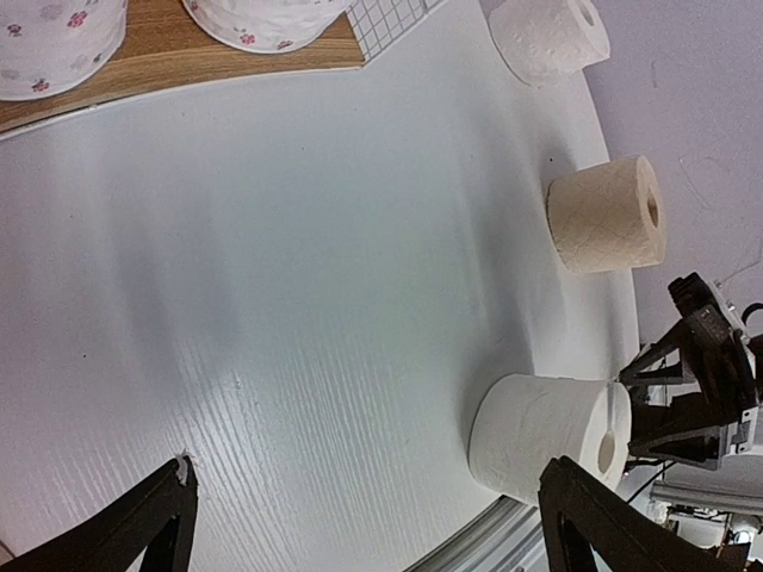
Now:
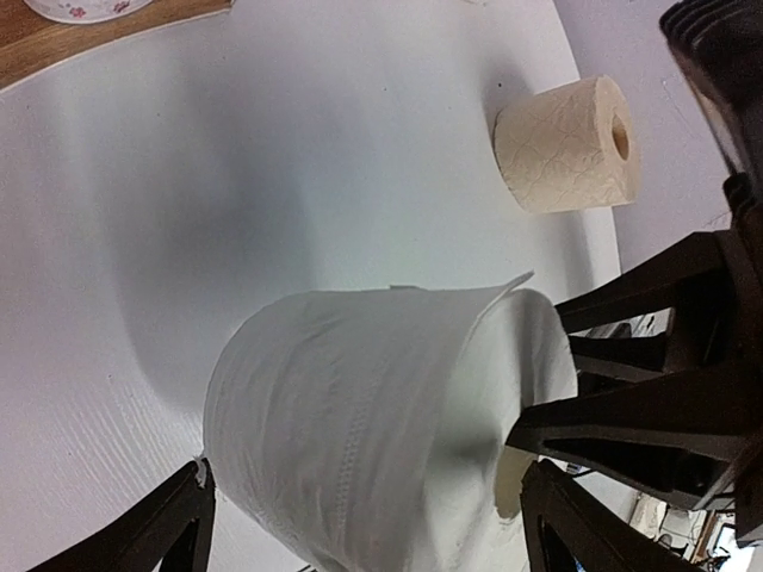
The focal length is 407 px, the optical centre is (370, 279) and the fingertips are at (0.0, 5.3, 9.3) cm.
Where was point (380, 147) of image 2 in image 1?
[468, 206]
